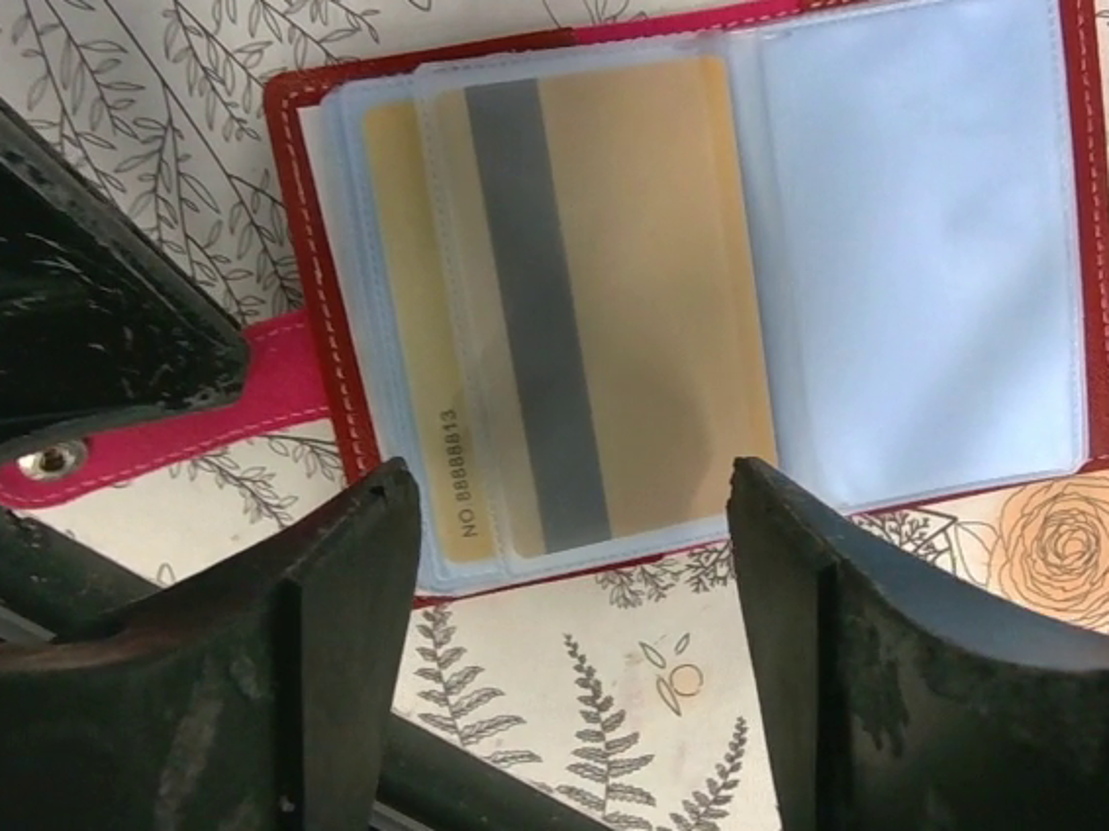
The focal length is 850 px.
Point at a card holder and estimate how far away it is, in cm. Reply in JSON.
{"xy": [706, 245], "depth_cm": 16.0}
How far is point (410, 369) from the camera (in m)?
0.16
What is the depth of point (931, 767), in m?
0.06
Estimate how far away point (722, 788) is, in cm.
18.8
